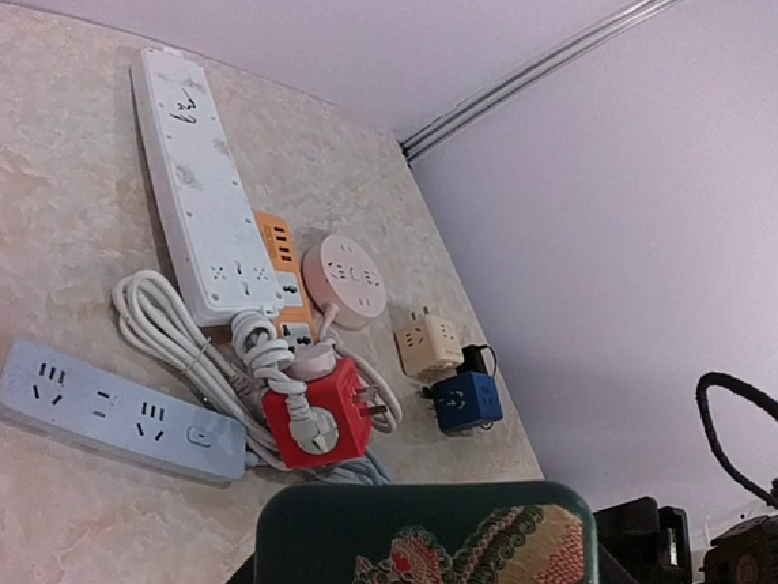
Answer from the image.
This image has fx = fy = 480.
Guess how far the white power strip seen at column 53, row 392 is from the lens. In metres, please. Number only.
0.215

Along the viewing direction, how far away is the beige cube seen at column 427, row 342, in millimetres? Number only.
544

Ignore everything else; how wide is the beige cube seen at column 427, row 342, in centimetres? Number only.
7.3

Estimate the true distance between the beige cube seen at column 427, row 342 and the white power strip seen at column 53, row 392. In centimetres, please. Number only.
39.4

